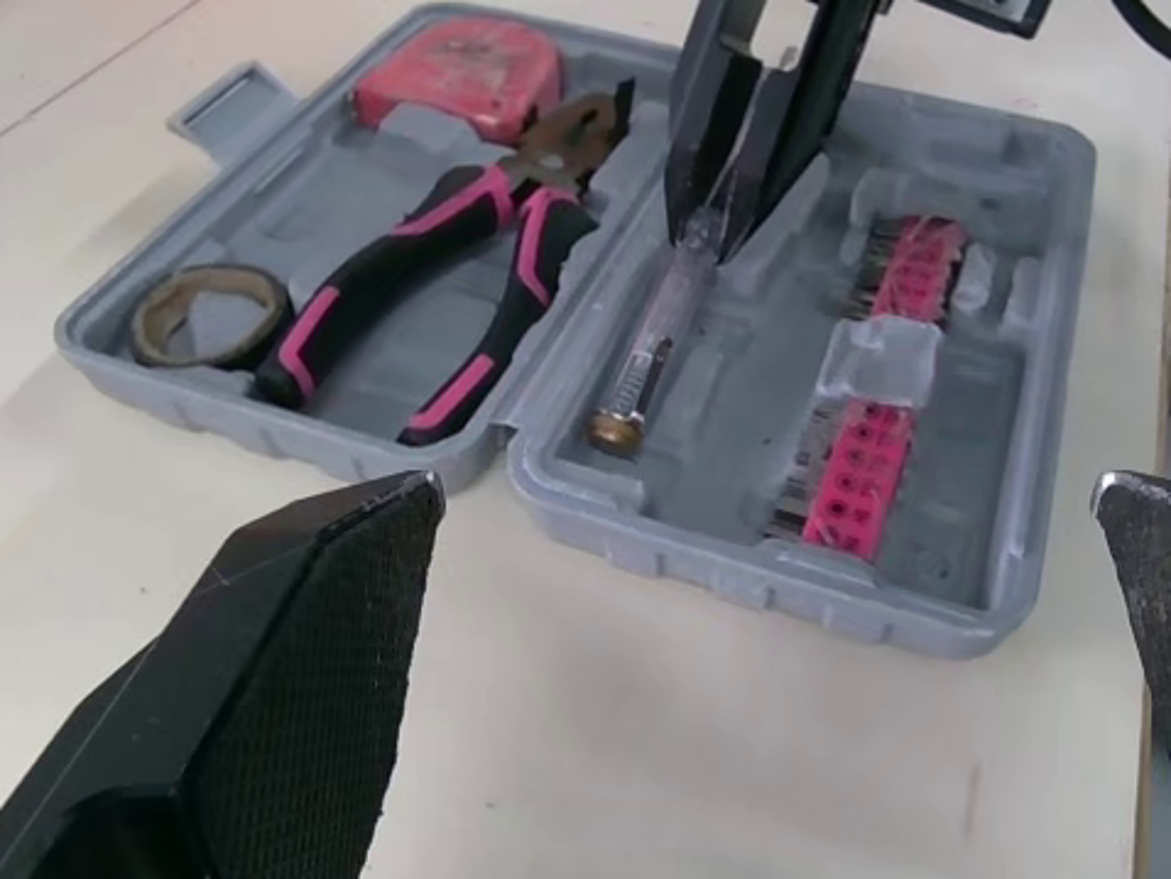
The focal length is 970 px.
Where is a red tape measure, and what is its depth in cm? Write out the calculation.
Location: (461, 69)
Edge pixels: (381, 63), (561, 89)
Size in the image = √((561 − 381)² + (89 − 63)²) = 182 px
Real size ≈ 6.1 cm
Depth = focal length × real size ÷ size in the image = 970 × 6.1 ÷ 182 = 32.5 cm
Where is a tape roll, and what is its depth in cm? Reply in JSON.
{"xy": [207, 309], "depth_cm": 25.7}
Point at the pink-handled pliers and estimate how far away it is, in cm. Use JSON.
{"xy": [540, 255], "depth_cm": 26.7}
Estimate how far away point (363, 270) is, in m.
0.254
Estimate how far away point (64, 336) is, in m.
0.237
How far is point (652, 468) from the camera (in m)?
0.230
